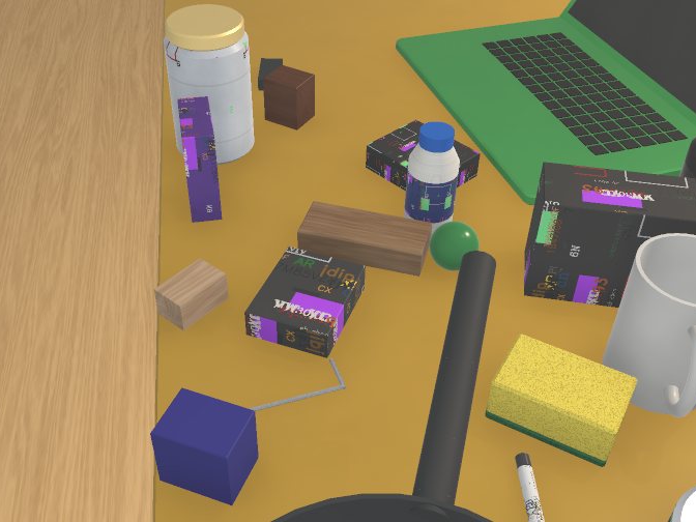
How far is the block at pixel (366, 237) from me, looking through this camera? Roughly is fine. 717 mm
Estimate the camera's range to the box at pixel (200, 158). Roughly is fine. 727 mm
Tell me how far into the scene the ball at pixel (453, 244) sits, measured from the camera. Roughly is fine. 698 mm
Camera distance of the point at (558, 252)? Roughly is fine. 668 mm
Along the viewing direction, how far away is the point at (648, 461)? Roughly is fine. 578 mm
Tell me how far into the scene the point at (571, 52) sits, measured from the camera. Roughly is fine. 1025 mm
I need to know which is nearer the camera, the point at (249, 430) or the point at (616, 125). the point at (249, 430)
